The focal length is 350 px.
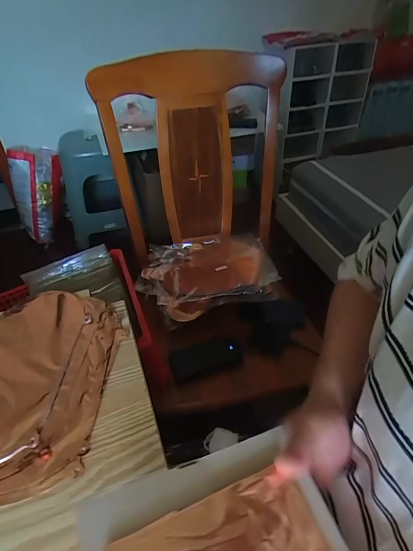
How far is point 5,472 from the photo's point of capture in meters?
0.310

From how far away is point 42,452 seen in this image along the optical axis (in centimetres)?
32.0

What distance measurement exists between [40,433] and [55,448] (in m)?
0.024

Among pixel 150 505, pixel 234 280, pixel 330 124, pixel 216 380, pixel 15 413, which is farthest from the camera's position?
pixel 330 124

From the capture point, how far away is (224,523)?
231 millimetres

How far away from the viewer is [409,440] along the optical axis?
0.218 m

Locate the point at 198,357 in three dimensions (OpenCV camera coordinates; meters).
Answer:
(-0.017, 0.186, 0.779)

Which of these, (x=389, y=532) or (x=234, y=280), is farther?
(x=234, y=280)

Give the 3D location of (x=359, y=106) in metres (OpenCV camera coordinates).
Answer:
(1.070, -1.185, 2.430)

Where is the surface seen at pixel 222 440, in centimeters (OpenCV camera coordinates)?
(2.5, 25.8, 54.0)

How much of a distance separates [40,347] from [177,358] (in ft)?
1.334

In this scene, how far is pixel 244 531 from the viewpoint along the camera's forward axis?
228 millimetres

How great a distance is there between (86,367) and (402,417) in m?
0.309

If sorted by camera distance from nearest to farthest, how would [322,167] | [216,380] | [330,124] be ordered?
[216,380] < [322,167] < [330,124]

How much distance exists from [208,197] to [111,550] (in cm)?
94.5

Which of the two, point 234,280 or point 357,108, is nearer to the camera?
point 234,280

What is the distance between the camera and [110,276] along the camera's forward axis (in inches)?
31.65

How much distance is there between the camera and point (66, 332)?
42.9cm

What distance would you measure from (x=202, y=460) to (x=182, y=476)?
1.9cm

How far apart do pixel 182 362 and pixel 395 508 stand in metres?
0.574

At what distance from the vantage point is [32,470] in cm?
30.9

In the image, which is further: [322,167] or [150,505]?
[322,167]

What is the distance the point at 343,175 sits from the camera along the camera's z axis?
186.1 centimetres
